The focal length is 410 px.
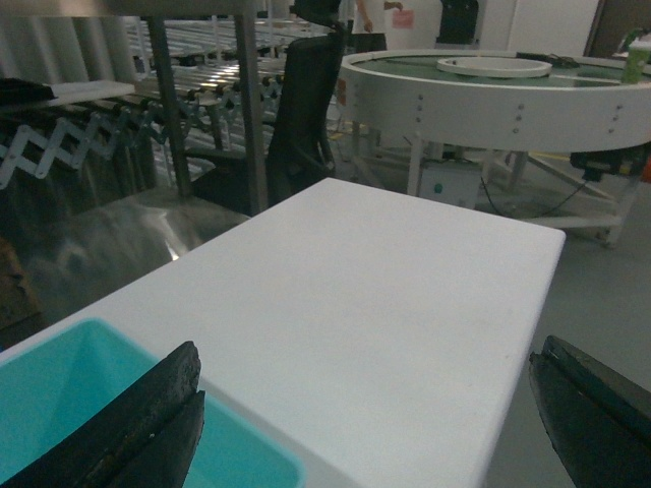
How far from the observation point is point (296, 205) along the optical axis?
80.0 centimetres

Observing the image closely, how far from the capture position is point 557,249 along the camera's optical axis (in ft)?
2.17

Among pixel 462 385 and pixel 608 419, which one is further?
pixel 462 385

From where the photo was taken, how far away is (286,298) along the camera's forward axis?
54.2cm

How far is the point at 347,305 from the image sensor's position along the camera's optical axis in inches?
20.87

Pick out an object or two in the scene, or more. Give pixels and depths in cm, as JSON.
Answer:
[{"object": "turquoise blue box", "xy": [61, 398], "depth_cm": 33.4}, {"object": "shelf", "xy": [251, 102], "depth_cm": 110.0}]

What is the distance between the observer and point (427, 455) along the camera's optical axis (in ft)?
1.14

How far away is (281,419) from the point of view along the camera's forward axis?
0.38 meters

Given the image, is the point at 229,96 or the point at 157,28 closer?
the point at 157,28

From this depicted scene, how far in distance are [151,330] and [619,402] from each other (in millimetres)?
488

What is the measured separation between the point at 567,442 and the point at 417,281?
49.4 cm

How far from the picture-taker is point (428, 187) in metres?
1.84

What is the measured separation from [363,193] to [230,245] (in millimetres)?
317

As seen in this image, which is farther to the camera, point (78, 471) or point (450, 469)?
point (450, 469)

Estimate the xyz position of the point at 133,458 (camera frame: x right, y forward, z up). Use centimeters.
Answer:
(-3.7, 7.6, -3.8)

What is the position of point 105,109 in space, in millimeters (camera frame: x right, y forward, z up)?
(-816, 1452, 517)

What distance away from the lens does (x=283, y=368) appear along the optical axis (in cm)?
43.1

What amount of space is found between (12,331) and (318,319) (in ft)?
2.69
